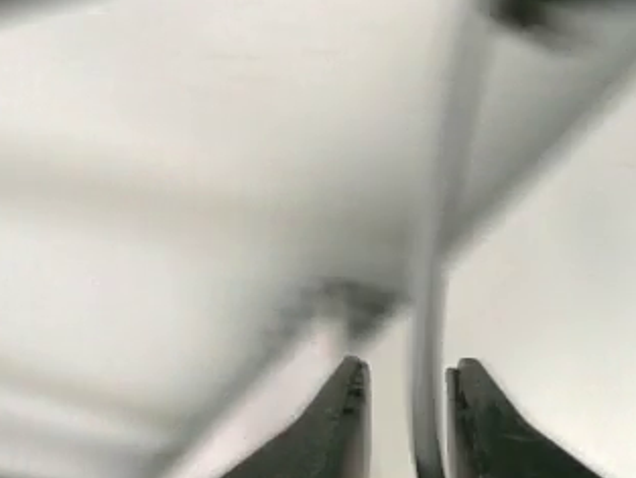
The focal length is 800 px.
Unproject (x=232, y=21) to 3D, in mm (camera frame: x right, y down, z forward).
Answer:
(-55, -143, 538)

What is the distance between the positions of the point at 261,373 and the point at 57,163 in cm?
24.0

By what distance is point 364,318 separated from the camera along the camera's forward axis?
0.670 m

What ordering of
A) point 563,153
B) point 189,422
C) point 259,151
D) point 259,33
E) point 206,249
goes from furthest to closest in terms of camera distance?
point 189,422 > point 206,249 > point 259,151 > point 259,33 > point 563,153

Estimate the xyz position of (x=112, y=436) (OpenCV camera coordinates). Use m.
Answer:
(-0.206, 0.200, 0.838)

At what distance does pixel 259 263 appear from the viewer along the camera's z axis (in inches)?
27.14

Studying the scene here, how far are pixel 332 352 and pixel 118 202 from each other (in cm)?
19.9

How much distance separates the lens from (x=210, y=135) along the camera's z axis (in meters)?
0.598

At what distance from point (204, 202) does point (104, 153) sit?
8.3cm

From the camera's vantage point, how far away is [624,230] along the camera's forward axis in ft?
1.382

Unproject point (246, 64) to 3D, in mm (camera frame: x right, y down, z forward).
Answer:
(-48, -120, 561)

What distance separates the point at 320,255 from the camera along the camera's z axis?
2.263 feet

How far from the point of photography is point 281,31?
1.793ft

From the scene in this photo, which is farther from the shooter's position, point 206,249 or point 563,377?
point 206,249

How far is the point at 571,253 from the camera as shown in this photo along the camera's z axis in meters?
0.448

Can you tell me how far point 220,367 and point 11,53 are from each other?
35.2cm

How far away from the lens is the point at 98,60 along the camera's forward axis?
1.808ft

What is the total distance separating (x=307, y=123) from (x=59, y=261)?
235 mm

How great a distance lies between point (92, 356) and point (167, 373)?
0.230 feet

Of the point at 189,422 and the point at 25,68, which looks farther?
the point at 189,422

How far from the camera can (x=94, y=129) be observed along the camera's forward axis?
58.7cm

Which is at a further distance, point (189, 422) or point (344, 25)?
point (189, 422)

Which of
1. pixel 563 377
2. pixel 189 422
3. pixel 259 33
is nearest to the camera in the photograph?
pixel 563 377
